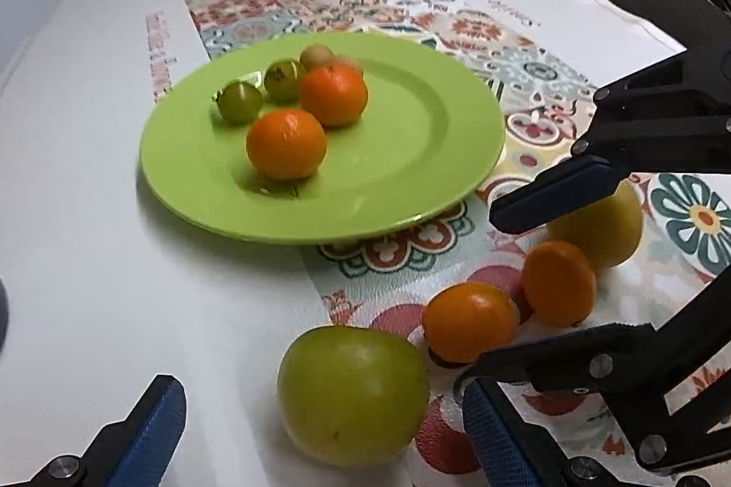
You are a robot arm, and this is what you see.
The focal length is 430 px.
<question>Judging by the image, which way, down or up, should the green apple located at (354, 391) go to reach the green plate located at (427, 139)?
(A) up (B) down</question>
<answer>(A)</answer>
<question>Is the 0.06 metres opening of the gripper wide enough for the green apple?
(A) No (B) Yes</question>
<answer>(B)</answer>
